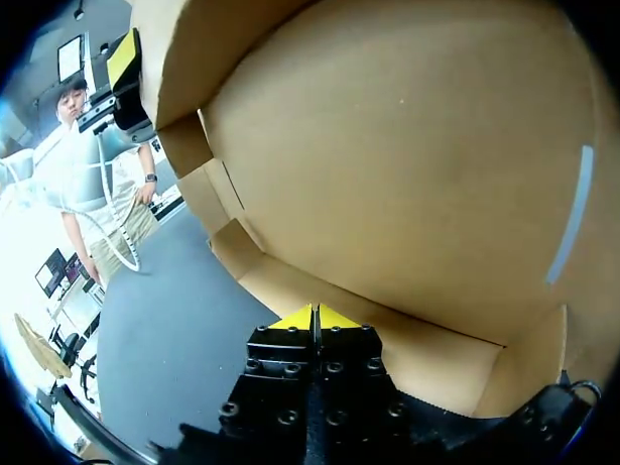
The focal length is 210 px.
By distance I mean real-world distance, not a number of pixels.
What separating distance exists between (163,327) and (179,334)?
0.033 meters

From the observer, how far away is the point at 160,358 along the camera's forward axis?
11.7cm

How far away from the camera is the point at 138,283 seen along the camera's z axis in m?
0.255

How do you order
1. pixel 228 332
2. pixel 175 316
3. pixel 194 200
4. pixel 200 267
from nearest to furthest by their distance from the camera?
pixel 228 332, pixel 175 316, pixel 194 200, pixel 200 267

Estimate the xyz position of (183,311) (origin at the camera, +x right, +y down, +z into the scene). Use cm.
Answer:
(-11.6, 7.2, 16.0)

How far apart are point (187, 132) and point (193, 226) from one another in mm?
280

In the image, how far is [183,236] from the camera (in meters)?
0.338

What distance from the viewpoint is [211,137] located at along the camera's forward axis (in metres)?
0.137

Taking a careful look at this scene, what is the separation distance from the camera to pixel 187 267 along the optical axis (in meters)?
0.230

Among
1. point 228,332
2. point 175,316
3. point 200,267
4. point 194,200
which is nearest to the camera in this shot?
point 228,332

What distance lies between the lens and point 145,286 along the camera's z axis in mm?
233

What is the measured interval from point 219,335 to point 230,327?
0.011 metres

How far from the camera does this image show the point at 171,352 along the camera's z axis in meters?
0.121

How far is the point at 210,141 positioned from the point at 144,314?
0.667 ft

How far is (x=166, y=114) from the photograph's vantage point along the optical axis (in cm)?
9.2

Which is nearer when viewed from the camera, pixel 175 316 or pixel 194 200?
pixel 175 316

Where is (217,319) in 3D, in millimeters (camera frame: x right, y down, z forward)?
(-70, 65, 139)

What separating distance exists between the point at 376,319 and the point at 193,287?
177 mm

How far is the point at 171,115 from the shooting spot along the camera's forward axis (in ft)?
0.323

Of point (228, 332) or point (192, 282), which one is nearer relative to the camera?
point (228, 332)

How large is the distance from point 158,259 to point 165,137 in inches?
10.56

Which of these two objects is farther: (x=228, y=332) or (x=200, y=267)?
(x=200, y=267)

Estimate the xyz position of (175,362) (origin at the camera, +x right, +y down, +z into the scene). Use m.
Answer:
(-0.100, 0.095, 0.112)
